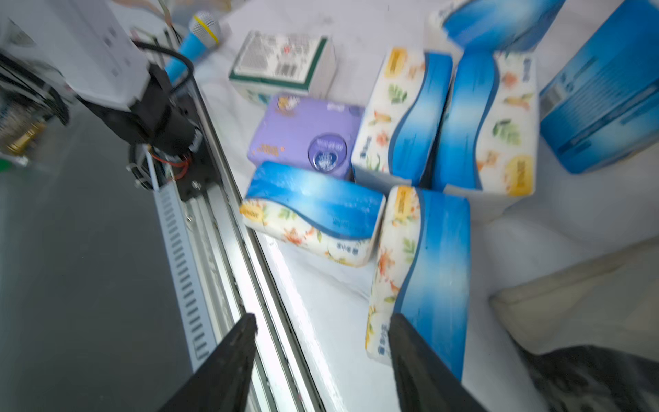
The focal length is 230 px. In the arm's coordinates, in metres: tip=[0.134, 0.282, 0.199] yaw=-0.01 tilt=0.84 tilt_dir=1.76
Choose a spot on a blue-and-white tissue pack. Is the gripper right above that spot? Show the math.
Blue-and-white tissue pack: pixel (314, 210)
Spot straight below the gripper: (358, 303)
Error right in the image ≈ -0.030 m
Error up in the image ≈ 0.079 m
Image right, in the arm's axes = (cos(yaw), sin(yaw)) = (cos(-0.01), sin(-0.01)) = (1.000, -0.010)
Image up, in the arm's axes = (-sin(yaw), cos(yaw)) = (0.010, 1.000)
Move = error right * image right + error up * image up = -0.030 * (1.000, -0.010) + 0.079 * (0.010, 1.000) = (-0.029, 0.079) m
New position = tip + move = (0.134, 0.282) + (-0.029, 0.079) = (0.105, 0.361) m
Distance to move = sqrt((-0.029)^2 + 0.079^2) = 0.084 m
Lined up (within 0.02 m)? 0.084 >= 0.02, so no
